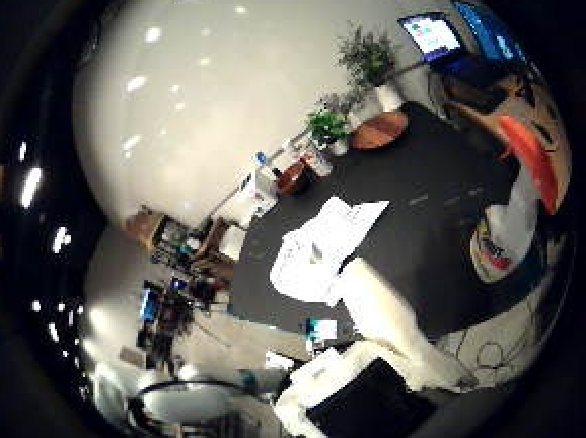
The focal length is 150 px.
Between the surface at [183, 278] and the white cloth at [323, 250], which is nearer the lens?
the white cloth at [323, 250]
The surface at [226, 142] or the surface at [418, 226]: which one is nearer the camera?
the surface at [418, 226]
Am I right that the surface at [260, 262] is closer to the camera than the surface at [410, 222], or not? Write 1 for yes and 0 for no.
0
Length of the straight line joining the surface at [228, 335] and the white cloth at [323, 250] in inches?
approx. 93.5 inches
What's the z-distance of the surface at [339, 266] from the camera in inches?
approx. 15.6 inches
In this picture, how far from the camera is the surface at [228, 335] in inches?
approx. 71.3 inches
